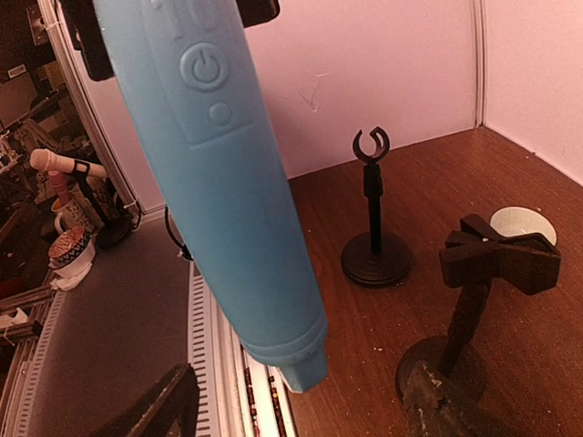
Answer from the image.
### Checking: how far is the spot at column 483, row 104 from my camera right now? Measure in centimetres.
76.9 centimeters

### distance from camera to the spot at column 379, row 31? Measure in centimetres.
62.9 centimeters

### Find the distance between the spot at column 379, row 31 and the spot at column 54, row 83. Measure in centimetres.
87.2 centimeters

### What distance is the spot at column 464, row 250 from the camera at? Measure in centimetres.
16.9 centimeters

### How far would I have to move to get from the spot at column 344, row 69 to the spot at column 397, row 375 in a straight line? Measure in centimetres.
63.9 centimeters

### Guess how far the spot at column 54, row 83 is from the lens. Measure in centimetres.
61.9 centimeters

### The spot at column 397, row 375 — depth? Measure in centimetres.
31.0 centimeters

